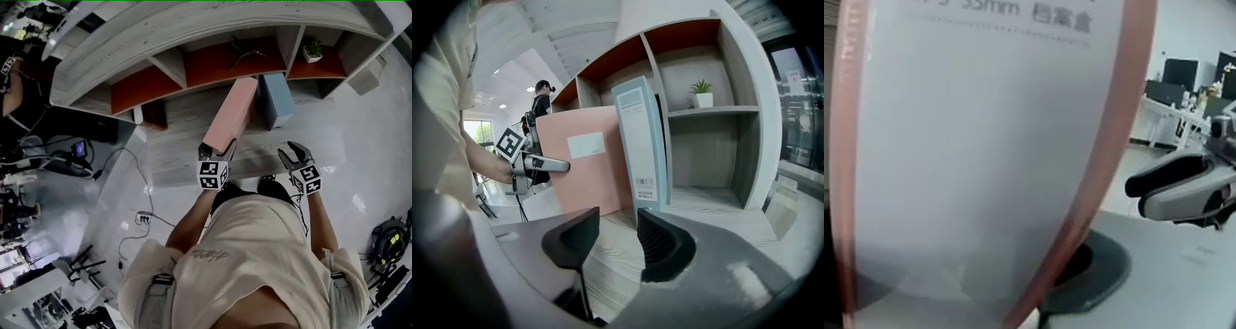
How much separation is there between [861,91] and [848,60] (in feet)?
0.034

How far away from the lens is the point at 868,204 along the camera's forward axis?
61mm

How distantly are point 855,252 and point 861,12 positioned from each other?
8.7cm

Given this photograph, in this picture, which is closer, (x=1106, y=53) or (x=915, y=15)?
(x=915, y=15)

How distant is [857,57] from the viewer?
4.2 centimetres

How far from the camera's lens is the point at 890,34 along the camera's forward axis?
0.043 m

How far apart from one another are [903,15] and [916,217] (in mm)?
64

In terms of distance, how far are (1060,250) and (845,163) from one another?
8.4cm

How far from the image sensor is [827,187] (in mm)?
272

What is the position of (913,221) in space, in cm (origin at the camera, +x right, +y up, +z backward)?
(-3.6, -2.1, -6.8)

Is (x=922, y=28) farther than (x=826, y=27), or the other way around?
(x=826, y=27)

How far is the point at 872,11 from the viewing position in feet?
0.126

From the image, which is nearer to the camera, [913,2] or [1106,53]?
[913,2]

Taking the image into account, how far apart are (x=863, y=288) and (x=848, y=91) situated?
86 mm

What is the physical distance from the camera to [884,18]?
4.0 centimetres

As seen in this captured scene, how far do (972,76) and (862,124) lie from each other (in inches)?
1.42

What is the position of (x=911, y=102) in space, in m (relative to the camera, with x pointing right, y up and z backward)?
(-0.032, 0.016, -0.053)

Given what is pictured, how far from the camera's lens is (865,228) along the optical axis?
0.064m

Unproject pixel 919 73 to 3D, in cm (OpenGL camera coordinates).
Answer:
(-2.8, 2.4, -5.0)

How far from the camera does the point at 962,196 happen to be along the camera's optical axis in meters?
0.070

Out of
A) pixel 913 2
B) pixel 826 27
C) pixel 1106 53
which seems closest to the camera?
pixel 913 2

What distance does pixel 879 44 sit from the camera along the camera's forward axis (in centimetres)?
4.3

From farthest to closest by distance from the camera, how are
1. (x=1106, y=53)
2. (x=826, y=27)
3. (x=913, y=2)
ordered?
(x=826, y=27) → (x=1106, y=53) → (x=913, y=2)
